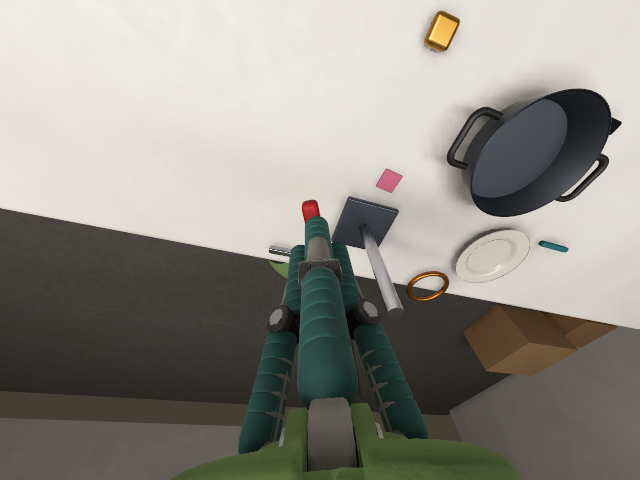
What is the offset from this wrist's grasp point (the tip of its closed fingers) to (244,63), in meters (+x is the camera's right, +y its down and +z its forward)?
(-0.094, -0.230, 0.150)

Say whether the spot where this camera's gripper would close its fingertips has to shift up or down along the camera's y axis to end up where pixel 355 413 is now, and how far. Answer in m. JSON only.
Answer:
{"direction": "down", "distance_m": 0.023}

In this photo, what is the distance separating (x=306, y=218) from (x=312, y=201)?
0.035 feet

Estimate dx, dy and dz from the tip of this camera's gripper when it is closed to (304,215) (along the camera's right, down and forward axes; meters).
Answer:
(-0.008, -0.023, 0.001)

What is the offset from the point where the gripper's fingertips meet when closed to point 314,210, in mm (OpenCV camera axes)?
(-3, -25, -2)

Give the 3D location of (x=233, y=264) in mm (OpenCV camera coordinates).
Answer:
(-580, 164, 1509)

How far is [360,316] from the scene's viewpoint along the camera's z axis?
99mm

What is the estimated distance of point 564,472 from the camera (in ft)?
7.142

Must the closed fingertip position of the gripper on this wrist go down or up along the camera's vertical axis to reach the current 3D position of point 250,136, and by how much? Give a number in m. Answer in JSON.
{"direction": "up", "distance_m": 0.162}

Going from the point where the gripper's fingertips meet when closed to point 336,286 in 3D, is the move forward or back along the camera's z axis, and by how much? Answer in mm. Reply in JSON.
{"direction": "back", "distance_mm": 58}

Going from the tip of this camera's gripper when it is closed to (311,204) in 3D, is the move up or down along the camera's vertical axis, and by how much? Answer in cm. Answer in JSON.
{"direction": "up", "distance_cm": 2.9}

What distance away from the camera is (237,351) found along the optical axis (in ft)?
7.106

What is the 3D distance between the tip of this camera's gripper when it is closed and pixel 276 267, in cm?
112.5

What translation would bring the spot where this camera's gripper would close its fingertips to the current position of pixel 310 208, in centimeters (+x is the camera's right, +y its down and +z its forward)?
(-0.5, -2.7, -0.2)

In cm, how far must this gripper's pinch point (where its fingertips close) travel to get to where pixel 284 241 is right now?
32.5

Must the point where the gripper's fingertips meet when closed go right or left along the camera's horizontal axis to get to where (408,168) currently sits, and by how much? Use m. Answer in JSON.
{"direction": "right", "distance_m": 0.147}

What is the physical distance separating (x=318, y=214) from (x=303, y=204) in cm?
1.1

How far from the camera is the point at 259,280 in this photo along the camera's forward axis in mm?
1610

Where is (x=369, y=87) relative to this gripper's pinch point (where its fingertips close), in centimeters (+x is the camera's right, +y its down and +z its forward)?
(6.8, -21.4, 17.1)
